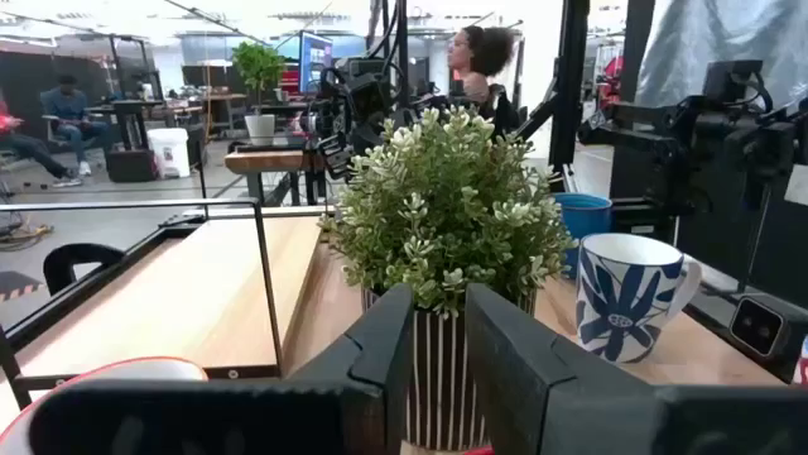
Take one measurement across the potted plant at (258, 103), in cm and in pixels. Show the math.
Physical size ~ 45.4 cm
Edge pixels: (258, 43), (258, 142)
Apparent size = 142 - 43 = 99 px
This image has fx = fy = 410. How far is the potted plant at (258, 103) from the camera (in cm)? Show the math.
Distance = focal length * physical size / apparent size = 410 * 45.4 / 99 = 188.0 cm
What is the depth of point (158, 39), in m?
4.149
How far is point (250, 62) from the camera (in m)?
1.895
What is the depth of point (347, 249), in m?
0.284
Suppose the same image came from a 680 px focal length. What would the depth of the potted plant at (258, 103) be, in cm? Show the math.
Distance = focal length * physical size / apparent size = 680 * 45.4 / 99 = 311.8 cm
